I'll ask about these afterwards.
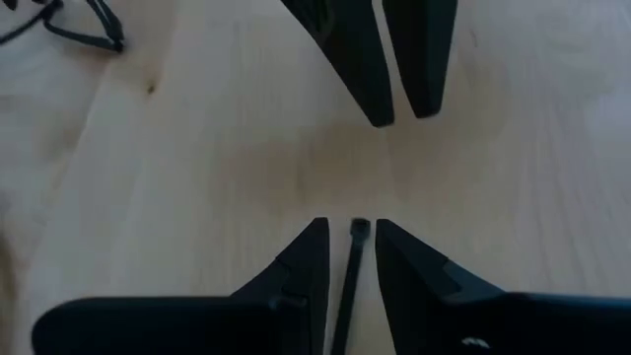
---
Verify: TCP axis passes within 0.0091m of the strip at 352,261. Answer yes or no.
No.
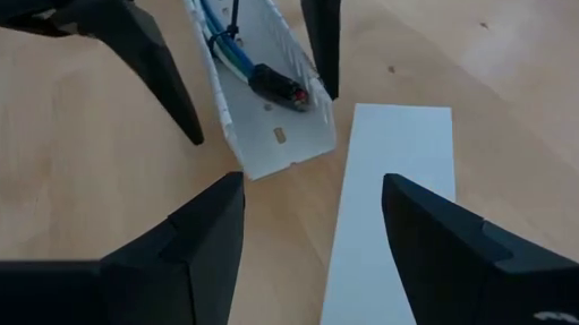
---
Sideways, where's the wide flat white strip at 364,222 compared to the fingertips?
Right: 0.034m.
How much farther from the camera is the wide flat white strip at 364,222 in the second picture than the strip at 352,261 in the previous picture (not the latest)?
0.051m.
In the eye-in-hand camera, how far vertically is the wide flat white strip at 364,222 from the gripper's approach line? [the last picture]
Down: 0.051m.
